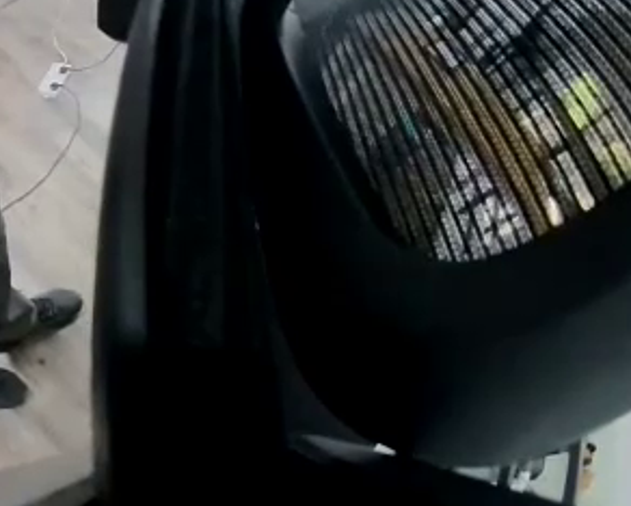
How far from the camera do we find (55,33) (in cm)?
120.1

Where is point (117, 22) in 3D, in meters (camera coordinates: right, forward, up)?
(-0.208, 0.284, 0.268)

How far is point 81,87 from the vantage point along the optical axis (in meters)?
1.155

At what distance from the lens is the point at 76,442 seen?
66.9cm

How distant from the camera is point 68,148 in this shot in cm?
101.4

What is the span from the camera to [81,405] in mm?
720

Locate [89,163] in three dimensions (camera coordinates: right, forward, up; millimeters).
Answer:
(-849, 1045, 365)

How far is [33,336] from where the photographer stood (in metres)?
0.714

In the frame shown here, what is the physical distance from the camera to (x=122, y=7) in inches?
10.73

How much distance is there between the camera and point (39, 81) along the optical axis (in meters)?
1.050

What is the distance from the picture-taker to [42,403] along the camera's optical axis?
2.151 feet
